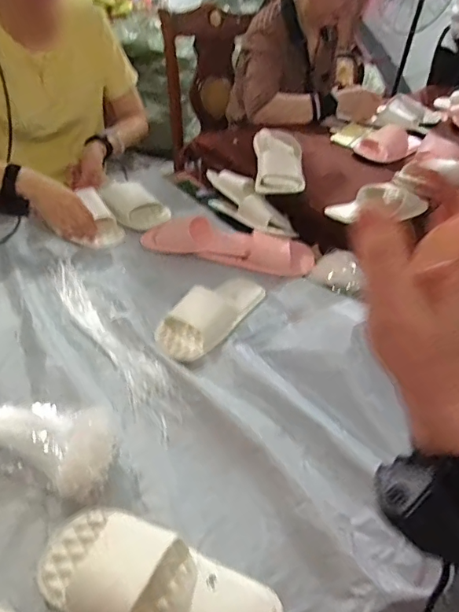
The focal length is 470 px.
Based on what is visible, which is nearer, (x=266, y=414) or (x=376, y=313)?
(x=376, y=313)

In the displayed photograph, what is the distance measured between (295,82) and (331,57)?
0.278 meters

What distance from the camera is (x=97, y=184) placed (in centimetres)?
102.6

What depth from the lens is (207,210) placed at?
105.0cm

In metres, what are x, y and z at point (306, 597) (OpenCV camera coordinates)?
(0.077, 0.290, 0.467)

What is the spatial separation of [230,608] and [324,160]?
3.043 ft

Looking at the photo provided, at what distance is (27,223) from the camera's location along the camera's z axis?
90.8 centimetres

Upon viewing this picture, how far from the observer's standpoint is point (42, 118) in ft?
3.345

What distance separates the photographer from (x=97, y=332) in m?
0.712

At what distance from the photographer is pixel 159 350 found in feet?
2.289

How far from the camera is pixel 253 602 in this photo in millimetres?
448

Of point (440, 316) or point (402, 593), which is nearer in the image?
point (440, 316)

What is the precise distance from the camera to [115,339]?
702 millimetres

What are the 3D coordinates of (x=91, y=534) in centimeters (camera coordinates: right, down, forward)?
(-14.2, 23.5, 48.3)

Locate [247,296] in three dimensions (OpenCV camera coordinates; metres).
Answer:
(0.031, -0.017, 0.823)

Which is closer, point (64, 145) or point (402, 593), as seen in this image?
point (402, 593)

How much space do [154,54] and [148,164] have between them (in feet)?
1.766

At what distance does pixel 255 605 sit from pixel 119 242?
663 millimetres

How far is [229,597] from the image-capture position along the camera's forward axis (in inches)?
17.81

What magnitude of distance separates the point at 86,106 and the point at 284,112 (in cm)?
51.3

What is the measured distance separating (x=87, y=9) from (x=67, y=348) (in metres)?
0.754

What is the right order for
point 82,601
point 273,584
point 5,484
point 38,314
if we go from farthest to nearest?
point 38,314
point 5,484
point 273,584
point 82,601

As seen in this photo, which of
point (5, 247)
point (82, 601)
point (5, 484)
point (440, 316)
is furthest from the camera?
point (5, 247)
